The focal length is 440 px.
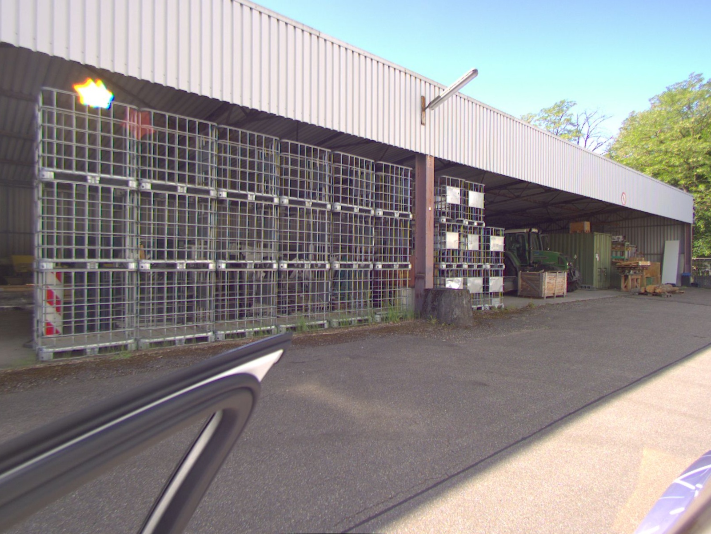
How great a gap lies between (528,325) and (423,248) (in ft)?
9.61

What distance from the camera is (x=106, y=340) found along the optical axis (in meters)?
6.29

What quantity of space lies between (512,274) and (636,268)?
25.8 ft

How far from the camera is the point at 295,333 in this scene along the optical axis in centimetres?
807

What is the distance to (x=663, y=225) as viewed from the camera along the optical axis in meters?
30.1

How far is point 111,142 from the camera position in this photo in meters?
5.97

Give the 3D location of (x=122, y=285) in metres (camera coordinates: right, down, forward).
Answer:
(-3.73, 0.29, 6.89)

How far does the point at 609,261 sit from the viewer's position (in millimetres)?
24136

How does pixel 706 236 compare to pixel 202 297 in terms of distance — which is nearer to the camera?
pixel 202 297

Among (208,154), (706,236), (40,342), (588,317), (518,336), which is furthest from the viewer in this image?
(706,236)

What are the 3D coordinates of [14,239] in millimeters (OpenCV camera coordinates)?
(-13237, -1016, 16495)

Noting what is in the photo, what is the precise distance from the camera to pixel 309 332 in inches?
326

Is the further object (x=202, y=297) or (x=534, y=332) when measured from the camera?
(x=534, y=332)

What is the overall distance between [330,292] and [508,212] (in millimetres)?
26089

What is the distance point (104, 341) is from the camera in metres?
6.22

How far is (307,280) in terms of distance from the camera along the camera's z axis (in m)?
8.31

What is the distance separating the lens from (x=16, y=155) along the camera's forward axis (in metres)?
13.8

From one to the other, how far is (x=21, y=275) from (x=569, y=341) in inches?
662

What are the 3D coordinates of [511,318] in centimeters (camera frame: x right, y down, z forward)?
(384, 122, 1114)

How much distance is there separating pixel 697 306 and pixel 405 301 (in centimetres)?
1061

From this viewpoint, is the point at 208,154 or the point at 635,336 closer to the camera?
the point at 208,154

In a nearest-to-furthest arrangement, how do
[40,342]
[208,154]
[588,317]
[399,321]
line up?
[40,342], [208,154], [399,321], [588,317]

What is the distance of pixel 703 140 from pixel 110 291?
1623 inches
